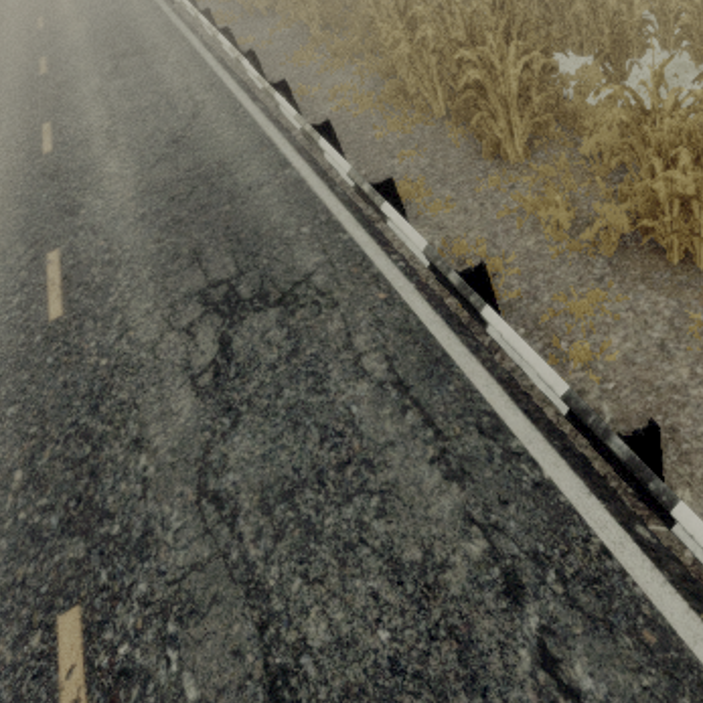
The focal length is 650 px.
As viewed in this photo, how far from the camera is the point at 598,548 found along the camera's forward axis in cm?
433

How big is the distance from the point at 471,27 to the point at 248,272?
160 inches

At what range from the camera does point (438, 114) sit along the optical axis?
9143 mm

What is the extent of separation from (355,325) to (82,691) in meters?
3.52

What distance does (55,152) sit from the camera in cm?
1255

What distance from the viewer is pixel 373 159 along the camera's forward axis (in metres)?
9.01

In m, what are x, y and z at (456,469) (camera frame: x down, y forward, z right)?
(0.87, 5.08, 0.84)

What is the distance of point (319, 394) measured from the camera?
608cm

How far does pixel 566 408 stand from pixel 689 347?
1.60m

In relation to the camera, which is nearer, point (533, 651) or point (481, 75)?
point (533, 651)

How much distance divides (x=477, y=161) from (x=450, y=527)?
5076 mm

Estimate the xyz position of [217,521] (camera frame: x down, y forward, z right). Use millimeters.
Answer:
(1294, 5518, -1012)

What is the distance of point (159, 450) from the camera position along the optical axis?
6.28 m

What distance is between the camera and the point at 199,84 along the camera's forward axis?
12.9m

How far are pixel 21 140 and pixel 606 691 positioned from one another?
14310 millimetres

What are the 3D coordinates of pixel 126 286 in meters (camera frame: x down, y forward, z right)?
(-0.87, 8.41, -2.74)

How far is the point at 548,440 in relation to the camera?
16.4 feet

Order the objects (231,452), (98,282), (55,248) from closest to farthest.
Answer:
1. (231,452)
2. (98,282)
3. (55,248)

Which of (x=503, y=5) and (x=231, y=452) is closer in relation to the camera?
(x=231, y=452)

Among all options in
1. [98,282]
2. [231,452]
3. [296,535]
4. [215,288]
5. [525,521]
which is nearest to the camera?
[525,521]

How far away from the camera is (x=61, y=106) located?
47.6 feet

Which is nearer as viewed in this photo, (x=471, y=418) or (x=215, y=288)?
(x=471, y=418)

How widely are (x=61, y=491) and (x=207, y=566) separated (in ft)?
6.24
